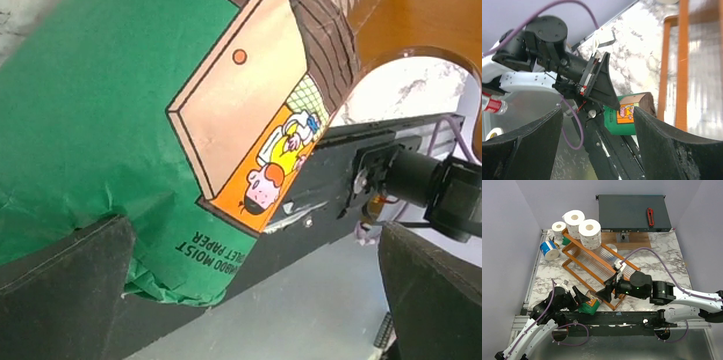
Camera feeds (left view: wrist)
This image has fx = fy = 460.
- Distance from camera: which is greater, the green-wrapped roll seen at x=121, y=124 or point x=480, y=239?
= point x=480, y=239
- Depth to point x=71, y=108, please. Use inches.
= 5.6
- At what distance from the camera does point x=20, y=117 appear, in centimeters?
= 14.3
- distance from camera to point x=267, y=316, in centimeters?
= 46.8
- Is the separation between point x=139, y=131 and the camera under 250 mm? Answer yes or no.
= Yes
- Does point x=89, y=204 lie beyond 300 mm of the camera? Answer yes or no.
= No
